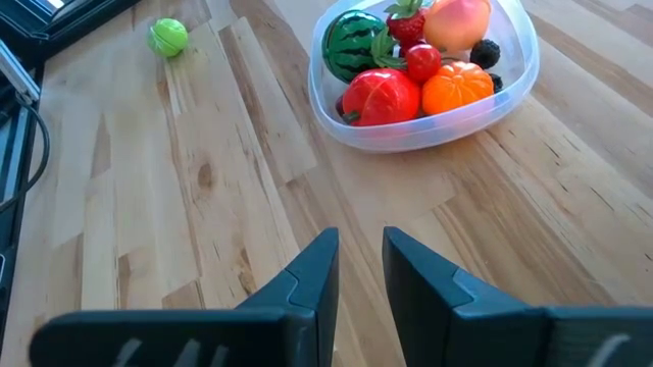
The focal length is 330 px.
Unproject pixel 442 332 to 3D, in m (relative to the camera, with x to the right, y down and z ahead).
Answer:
(0.021, 0.028, 0.062)

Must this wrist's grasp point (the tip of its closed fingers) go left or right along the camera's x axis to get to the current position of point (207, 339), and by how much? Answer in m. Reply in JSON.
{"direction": "left", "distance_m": 0.024}

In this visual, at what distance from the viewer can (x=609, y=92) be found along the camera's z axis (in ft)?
0.817

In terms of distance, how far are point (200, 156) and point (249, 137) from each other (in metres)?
0.060

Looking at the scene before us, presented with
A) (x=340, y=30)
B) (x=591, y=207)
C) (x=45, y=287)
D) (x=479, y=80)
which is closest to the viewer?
(x=591, y=207)

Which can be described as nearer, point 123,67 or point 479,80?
point 479,80

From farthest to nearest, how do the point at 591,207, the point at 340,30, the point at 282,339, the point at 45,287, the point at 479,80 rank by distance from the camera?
the point at 45,287
the point at 340,30
the point at 479,80
the point at 591,207
the point at 282,339

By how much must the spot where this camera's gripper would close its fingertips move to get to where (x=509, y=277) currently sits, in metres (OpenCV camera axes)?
(0.107, 0.042, 0.107)

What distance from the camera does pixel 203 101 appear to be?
0.404 meters

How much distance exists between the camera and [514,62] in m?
0.282

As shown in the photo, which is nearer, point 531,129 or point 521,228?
point 521,228

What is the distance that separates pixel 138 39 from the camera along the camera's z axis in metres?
0.541

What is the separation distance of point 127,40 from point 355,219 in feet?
1.767

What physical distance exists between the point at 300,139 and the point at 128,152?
238 millimetres

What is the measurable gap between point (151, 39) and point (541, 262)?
522 mm

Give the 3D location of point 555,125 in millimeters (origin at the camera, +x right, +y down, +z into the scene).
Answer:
(171, -46, 250)

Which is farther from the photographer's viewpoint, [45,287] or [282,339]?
[45,287]

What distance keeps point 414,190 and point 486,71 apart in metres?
0.126

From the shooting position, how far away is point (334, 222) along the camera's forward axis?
0.272 m

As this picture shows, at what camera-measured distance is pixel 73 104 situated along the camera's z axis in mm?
510

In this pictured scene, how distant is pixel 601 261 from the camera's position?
0.672 feet

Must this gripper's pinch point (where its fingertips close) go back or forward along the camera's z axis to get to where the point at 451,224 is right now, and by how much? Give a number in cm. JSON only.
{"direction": "forward", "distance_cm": 13.3}

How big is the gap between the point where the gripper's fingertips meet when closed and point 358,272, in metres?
0.147

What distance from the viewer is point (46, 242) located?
1.248 feet

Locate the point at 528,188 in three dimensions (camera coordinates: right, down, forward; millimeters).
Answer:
(141, 2, 237)

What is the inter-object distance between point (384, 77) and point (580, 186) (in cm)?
16.0

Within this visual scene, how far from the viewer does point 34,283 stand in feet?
1.165
